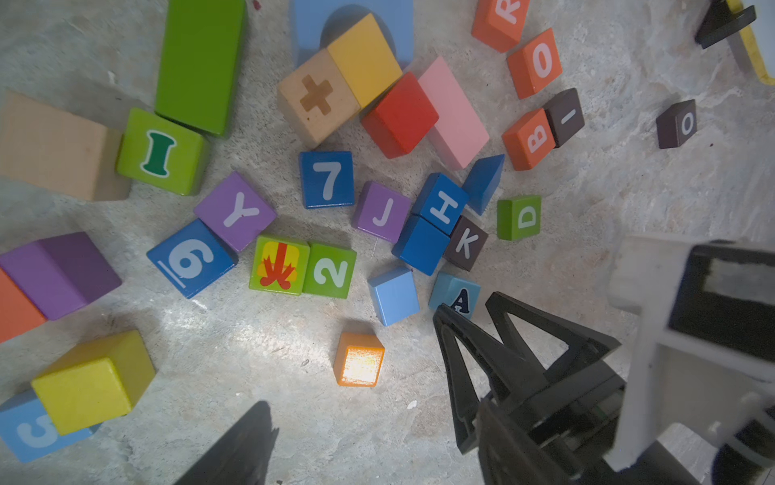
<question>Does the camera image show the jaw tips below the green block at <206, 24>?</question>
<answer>yes</answer>
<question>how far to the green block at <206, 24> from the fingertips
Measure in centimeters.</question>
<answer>16.9 centimetres</answer>
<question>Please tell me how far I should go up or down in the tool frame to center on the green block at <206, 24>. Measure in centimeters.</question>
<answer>12.0 centimetres up</answer>
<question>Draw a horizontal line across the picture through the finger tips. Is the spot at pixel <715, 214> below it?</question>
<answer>no</answer>
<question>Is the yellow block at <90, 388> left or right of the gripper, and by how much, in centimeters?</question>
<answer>13.1 centimetres left</answer>
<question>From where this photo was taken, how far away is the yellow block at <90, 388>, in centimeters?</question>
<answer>12.3 centimetres</answer>
